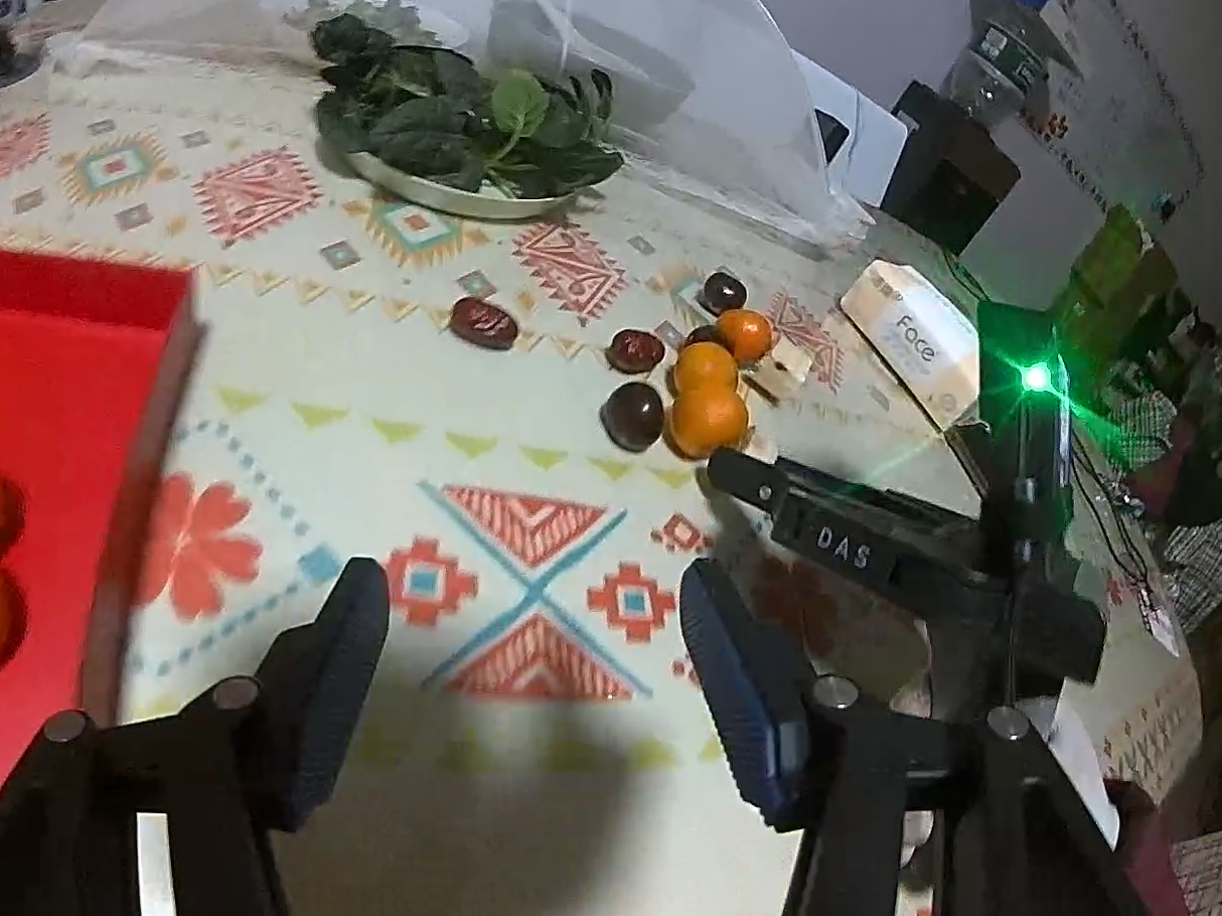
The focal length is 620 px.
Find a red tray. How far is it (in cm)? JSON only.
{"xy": [50, 364], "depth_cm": 18.4}
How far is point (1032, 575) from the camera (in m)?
0.127
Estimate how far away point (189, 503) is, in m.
0.181
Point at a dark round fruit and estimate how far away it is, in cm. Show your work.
Position in the image: (632, 414)
Opposite edges: (612, 393), (658, 438)
Size in the image = sqrt((658 - 612)^2 + (438 - 393)^2) = 64 px
True size: about 2.8 cm
Distance = focal length * true size / size in the image = 620 * 2.8 / 64 = 27.1 cm
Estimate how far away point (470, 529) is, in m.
0.217
